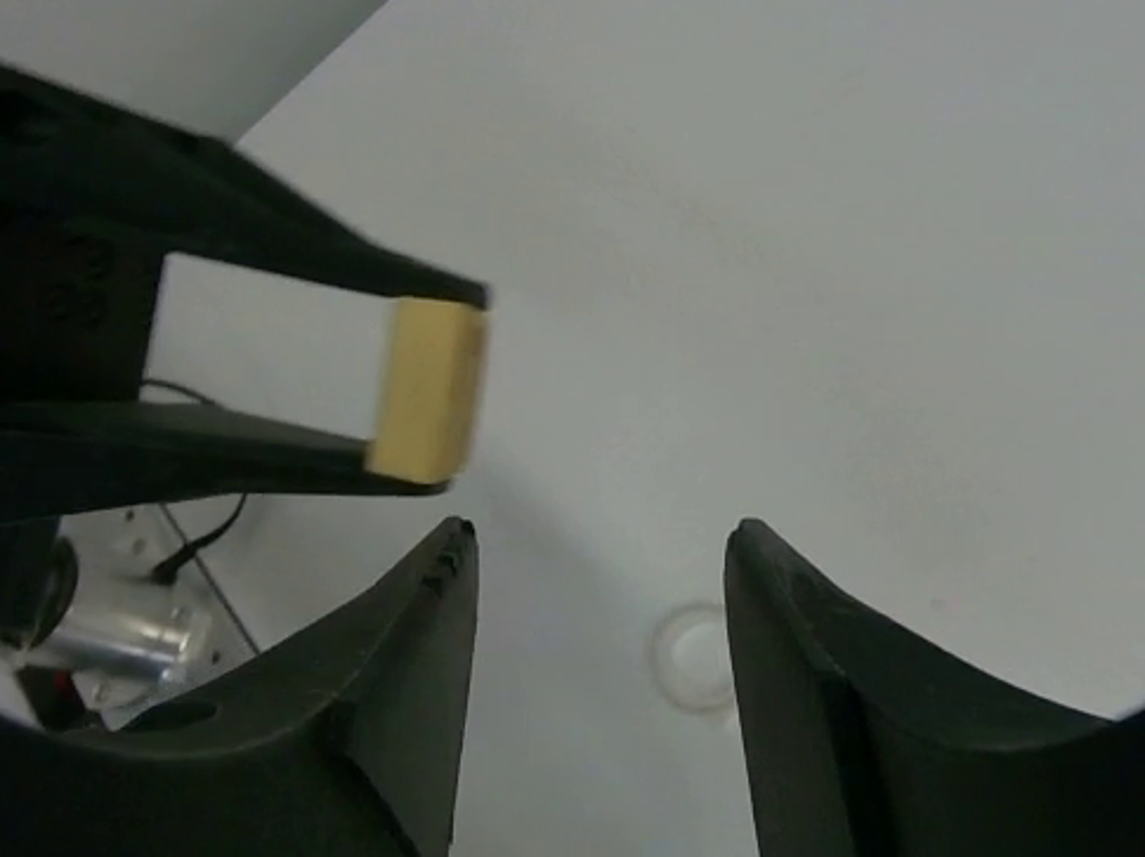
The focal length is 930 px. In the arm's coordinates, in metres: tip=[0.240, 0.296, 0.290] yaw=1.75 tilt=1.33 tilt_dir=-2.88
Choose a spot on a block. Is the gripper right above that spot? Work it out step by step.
Block: pixel (426, 393)
Where the gripper would land: (812, 746)
Error right in the image ≈ -0.032 m
Error up in the image ≈ 0.030 m
Image right, in the arm's axes = (cos(yaw), sin(yaw)) = (cos(1.75), sin(1.75)) = (-0.178, 0.984)
Image up, in the arm's axes = (-sin(yaw), cos(yaw)) = (-0.984, -0.178)
Move = error right · image right + error up · image up = -0.032 · (-0.178, 0.984) + 0.030 · (-0.984, -0.178) = (-0.024, -0.037) m
Goal = tip + move = (0.240, 0.296) + (-0.024, -0.037) = (0.216, 0.259) m
Distance to move = √((-0.024)² + (-0.037)²) = 0.044 m
Lined up (within 0.02 m)? 0.044 ≥ 0.02, so no
